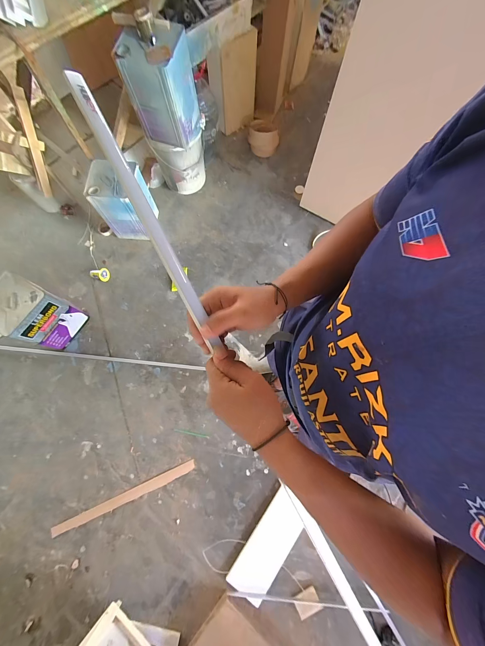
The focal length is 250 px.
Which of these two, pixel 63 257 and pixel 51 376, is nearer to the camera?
pixel 51 376

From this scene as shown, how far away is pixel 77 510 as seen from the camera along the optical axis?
110.5cm

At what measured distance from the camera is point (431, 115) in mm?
1070

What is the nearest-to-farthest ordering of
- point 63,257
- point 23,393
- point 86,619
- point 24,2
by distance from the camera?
point 24,2 < point 86,619 < point 23,393 < point 63,257

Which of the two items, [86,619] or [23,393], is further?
[23,393]

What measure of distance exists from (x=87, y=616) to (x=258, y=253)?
182.8 cm

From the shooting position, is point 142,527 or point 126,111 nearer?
point 142,527

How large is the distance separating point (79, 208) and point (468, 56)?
198.3 centimetres

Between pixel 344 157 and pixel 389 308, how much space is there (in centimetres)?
135.8

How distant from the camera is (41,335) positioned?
114.1 cm

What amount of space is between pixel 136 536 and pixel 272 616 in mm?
651

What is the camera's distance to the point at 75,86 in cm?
24.4

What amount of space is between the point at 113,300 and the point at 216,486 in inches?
44.01

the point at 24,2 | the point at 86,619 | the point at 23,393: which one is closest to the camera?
the point at 24,2

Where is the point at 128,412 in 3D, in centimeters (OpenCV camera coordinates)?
(-57.3, 45.1, 124.5)

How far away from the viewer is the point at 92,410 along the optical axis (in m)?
1.233

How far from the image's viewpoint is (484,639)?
0.187 metres

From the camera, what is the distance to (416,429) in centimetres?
18.9

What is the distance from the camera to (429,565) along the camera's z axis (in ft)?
0.780

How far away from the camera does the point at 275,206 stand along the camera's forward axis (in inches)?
62.96

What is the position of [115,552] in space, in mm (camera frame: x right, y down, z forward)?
(-545, 987, 1063)

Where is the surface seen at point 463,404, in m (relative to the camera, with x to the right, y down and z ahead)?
(0.141, 0.052, 0.158)

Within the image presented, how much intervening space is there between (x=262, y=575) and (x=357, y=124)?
1.976 meters
